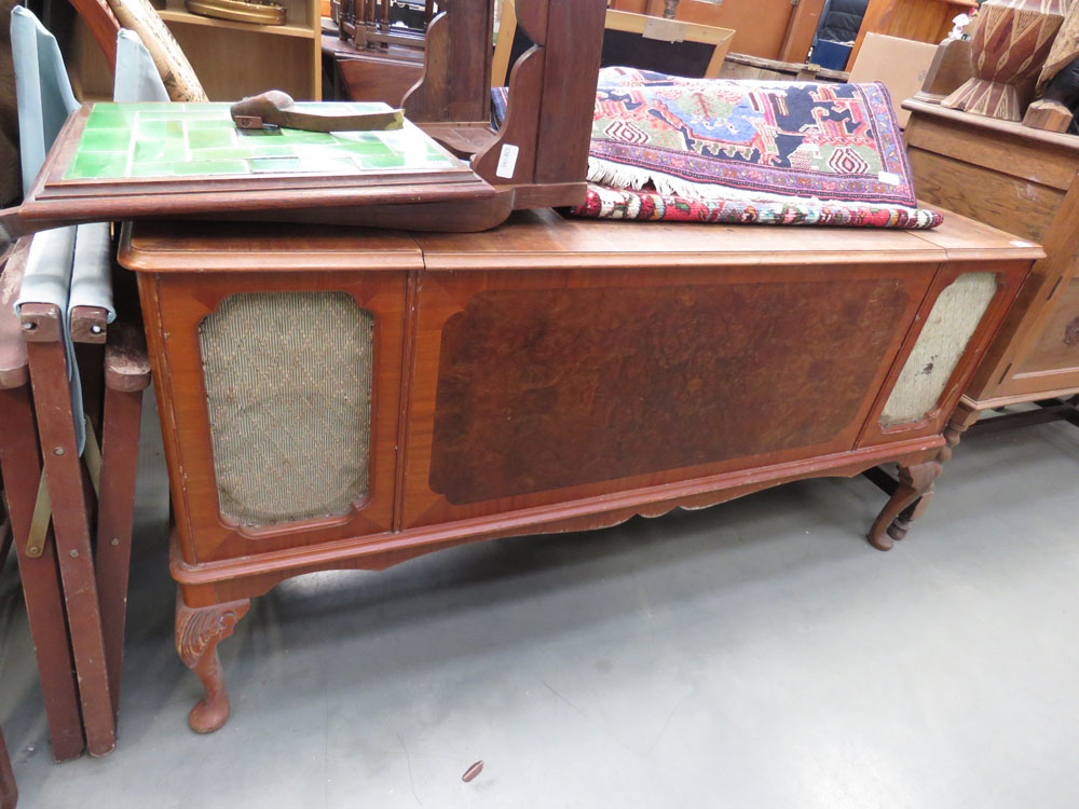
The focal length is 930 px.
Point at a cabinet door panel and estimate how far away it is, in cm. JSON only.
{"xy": [638, 376], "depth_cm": 146.4}
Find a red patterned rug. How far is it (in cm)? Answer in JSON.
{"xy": [748, 152], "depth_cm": 167.2}
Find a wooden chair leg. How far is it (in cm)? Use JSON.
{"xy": [70, 521], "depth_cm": 121.4}
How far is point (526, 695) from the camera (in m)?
1.611
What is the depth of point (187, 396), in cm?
118.6
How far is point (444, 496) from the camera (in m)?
1.432
